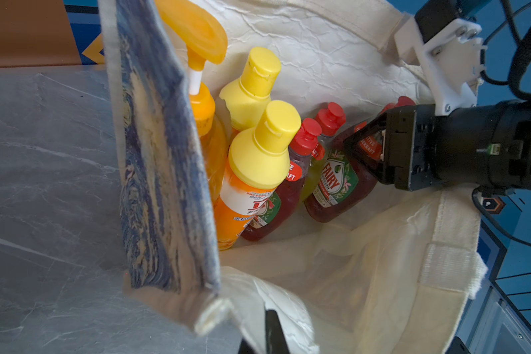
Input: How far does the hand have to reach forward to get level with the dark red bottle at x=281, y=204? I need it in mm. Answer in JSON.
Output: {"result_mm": 182}
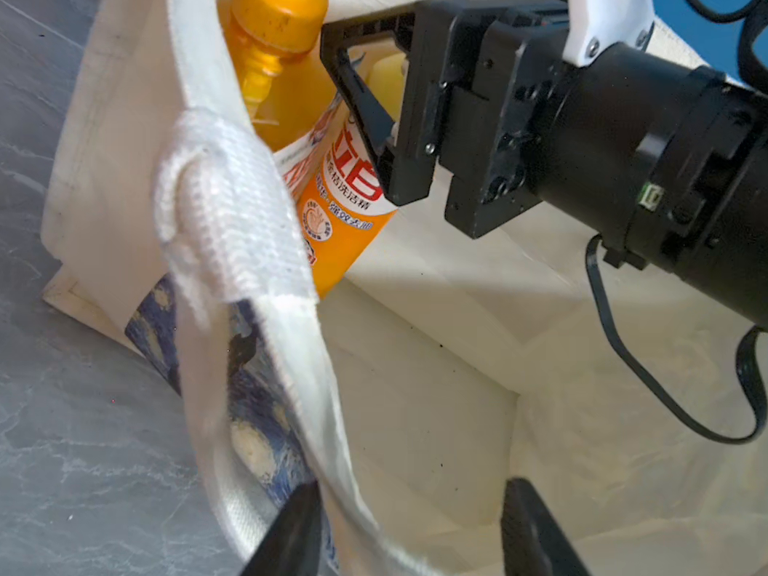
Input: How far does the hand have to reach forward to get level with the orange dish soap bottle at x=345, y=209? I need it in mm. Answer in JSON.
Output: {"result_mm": 165}
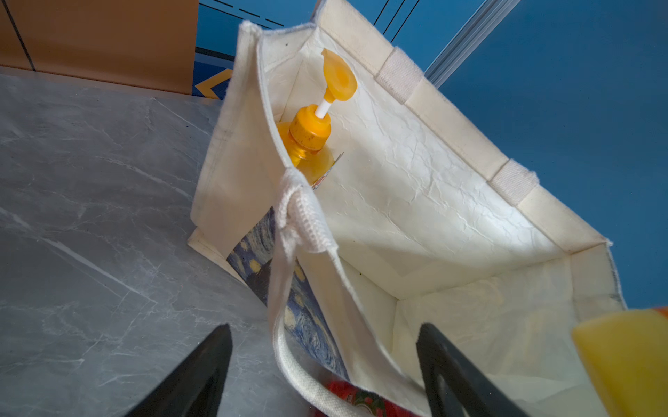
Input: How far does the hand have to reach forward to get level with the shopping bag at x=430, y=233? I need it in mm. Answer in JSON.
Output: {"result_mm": 200}
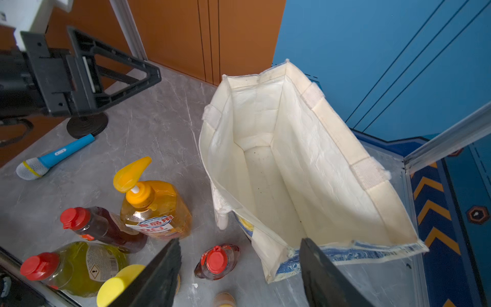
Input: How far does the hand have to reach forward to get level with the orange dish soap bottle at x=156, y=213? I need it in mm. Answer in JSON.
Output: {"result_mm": 145}
